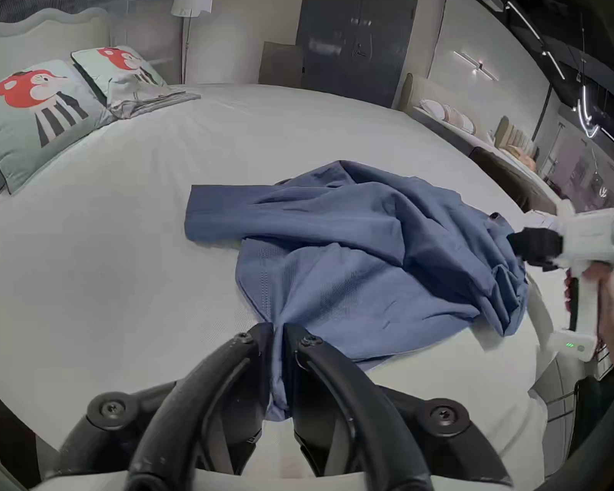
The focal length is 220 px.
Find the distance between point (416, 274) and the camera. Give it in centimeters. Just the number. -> 20.6
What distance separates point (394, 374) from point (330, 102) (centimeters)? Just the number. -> 102.1
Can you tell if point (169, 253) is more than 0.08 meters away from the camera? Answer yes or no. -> yes
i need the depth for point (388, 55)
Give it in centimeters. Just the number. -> 198.7
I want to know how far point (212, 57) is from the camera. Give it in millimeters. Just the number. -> 1712
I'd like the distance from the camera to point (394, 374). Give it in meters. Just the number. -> 0.140
